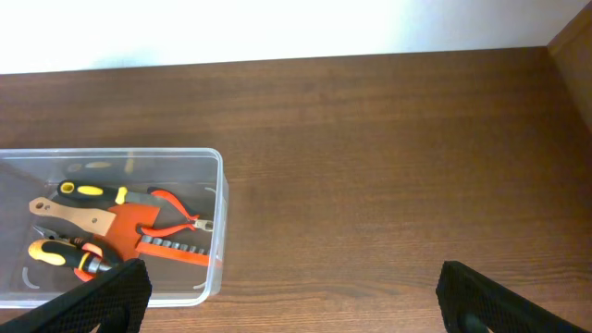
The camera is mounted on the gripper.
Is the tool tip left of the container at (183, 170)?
No
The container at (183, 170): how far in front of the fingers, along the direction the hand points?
Only counting the approach direction, the container at (183, 170) is forward of the fingertip plane by 31.6cm.
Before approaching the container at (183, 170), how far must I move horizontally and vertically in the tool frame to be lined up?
To center the container at (183, 170) on the tool axis, the gripper moves 16.0cm to the left and 11.4cm down.
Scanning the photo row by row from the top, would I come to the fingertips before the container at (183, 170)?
No.
